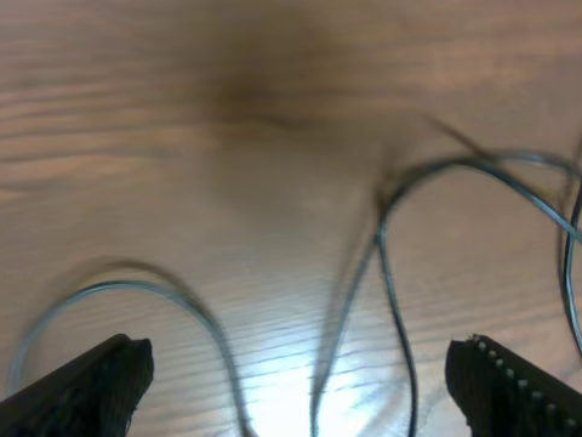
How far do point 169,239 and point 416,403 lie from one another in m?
0.196

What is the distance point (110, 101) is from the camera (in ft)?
0.853

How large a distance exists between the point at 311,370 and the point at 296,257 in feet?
0.245

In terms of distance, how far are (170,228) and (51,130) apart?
0.328 ft

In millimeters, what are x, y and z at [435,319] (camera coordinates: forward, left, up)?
(261, -97, -68)

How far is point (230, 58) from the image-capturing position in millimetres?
263

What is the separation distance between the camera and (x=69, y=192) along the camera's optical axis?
257mm

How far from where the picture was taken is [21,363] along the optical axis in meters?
0.253

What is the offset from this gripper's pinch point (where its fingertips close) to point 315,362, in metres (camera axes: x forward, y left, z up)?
(0.163, -0.015, -0.061)

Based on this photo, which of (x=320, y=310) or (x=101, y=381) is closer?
(x=101, y=381)

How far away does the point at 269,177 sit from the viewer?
0.857 ft

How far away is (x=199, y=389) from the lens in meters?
0.256

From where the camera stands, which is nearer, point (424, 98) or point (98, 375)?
point (98, 375)

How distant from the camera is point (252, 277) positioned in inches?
10.19

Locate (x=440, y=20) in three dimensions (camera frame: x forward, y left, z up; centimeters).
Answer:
(26.8, -10.4, 13.7)

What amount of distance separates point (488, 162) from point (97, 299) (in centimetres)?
27.5

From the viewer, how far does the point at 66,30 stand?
261 mm

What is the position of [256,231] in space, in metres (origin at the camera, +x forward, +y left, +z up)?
(0.260, 0.022, -0.008)

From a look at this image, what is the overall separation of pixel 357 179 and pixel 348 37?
0.097 metres

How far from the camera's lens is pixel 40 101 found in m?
0.259

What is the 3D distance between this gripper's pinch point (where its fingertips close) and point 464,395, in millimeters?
44

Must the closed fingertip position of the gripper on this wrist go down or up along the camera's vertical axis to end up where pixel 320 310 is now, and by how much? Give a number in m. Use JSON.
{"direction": "down", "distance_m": 0.026}

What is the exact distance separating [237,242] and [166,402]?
0.369ft

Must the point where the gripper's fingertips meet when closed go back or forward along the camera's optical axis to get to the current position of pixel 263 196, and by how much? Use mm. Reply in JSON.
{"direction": "forward", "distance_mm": 165}

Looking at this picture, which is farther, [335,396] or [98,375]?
[335,396]
